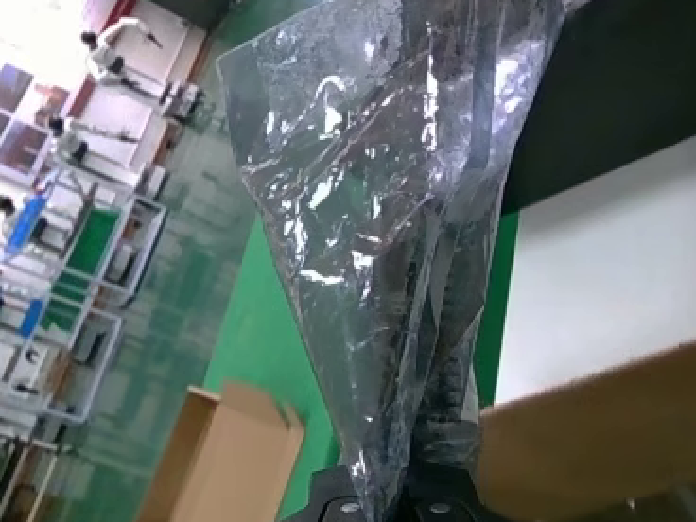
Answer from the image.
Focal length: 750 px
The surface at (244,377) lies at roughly 1.21 m from the camera.
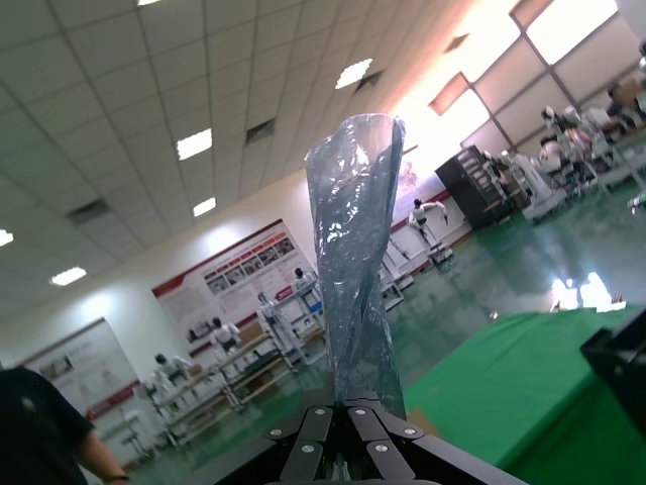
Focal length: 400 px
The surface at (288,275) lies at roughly 7.19 m from the camera.
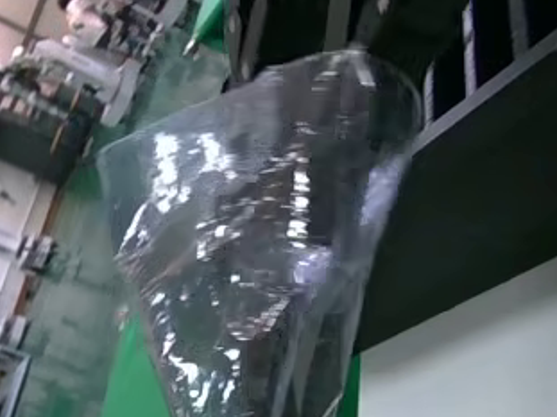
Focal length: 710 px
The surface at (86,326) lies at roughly 5.22 m from the camera.
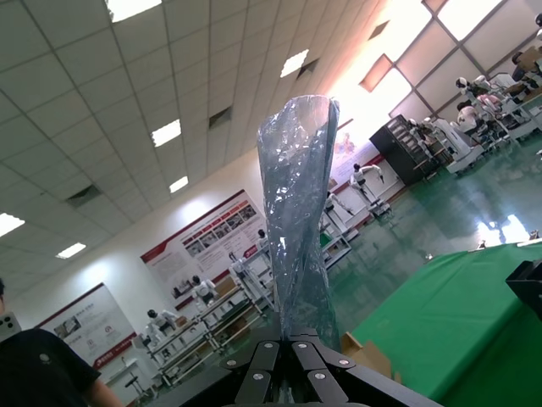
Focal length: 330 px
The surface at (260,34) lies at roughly 4.24 m from the camera.
